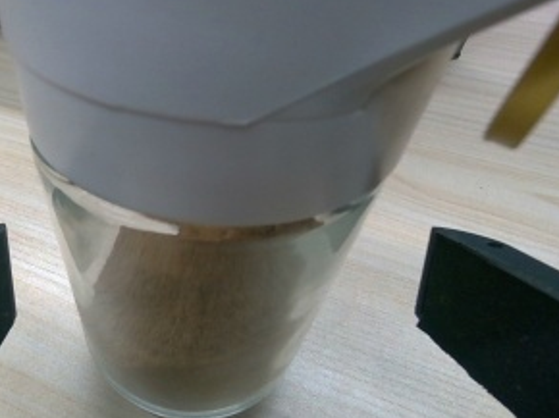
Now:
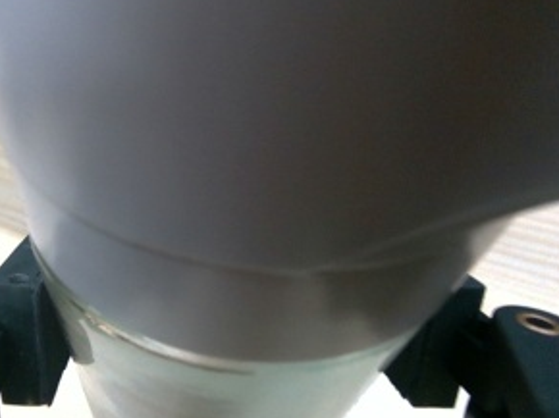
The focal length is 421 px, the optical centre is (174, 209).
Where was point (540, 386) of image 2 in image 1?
on the gripper
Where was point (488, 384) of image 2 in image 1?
on the gripper
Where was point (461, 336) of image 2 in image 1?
on the gripper
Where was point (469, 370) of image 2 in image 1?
on the gripper
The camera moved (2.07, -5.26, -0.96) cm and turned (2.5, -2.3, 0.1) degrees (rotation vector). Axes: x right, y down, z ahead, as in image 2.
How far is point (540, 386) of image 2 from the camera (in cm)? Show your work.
In image 1: it moves with the camera, so can't triangulate
Depth by eye: about 5.3 cm
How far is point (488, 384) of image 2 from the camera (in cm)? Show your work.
In image 1: it moves with the camera, so can't triangulate
Depth by eye: about 6.6 cm
